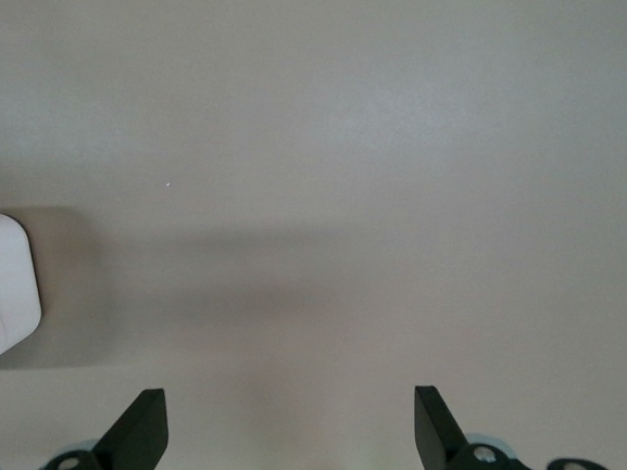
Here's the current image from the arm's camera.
depth from camera for the spot at pixel (624, 11)
A: 273 millimetres
B: 540 millimetres
B

Tell me how far it is between the spot at pixel (471, 157) and the spot at pixel (624, 11).
A: 664 millimetres
B: 262 millimetres
C: 417 millimetres
B

From this vantage point, how far off is the spot at pixel (585, 325)?
A: 366 millimetres
B: 219 millimetres
C: 613 millimetres
D: 131 millimetres
C

What is the Euclidean distance between the spot at pixel (168, 73) and the spot at pixel (555, 114)?
A: 889 millimetres
B: 2460 millimetres
C: 534 millimetres
D: 1479 millimetres
C

Depth to the spot at pixel (168, 73), please.
A: 1155 millimetres
B: 587 millimetres
C: 2273 millimetres
D: 4471 millimetres
B

